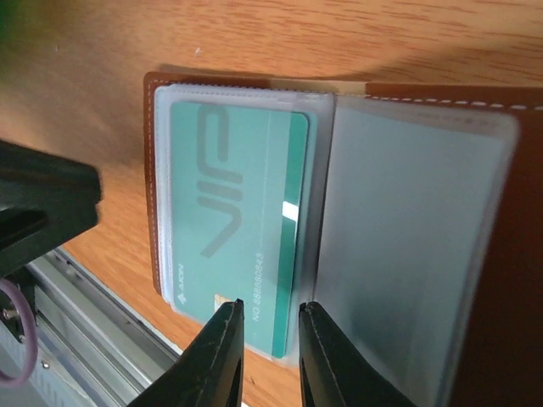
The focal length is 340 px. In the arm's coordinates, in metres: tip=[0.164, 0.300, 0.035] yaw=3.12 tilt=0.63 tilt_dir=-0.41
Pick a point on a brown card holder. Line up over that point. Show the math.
Brown card holder: at (498, 369)
Where the gripper would land: (297, 297)
Error right in the picture ≈ 0.055 m
Error up in the picture ≈ -0.007 m
Picture right, in the arm's axes = (cos(yaw), sin(yaw)) = (cos(3.12), sin(3.12)) = (-1.000, 0.022)
Picture up, in the arm's axes = (-sin(yaw), cos(yaw)) = (-0.022, -1.000)
Move = error right × picture right + error up × picture up = 0.055 × (-1.000, 0.022) + (-0.007) × (-0.022, -1.000) = (-0.055, 0.008) m
Target = tip + move = (0.164, 0.300) + (-0.055, 0.008) = (0.109, 0.308) m
Distance to move = √((-0.055)² + 0.008²) = 0.056 m
Lined up before moving (within 0.02 m)? 0.056 ≥ 0.02, so no
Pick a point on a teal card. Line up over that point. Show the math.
Teal card: at (238, 157)
Where the gripper would land: (297, 297)
Error right in the picture ≈ -0.021 m
Error up in the picture ≈ 0.045 m
Picture right, in the arm's axes = (cos(yaw), sin(yaw)) = (cos(3.12), sin(3.12)) = (-1.000, 0.022)
Picture up, in the arm's axes = (-sin(yaw), cos(yaw)) = (-0.022, -1.000)
Move = error right × picture right + error up × picture up = -0.021 × (-1.000, 0.022) + 0.045 × (-0.022, -1.000) = (0.020, -0.045) m
Target = tip + move = (0.164, 0.300) + (0.020, -0.045) = (0.184, 0.255) m
Distance to move = √(0.020² + (-0.045)²) = 0.049 m
Lined up before moving (within 0.02 m)? 0.049 ≥ 0.02, so no
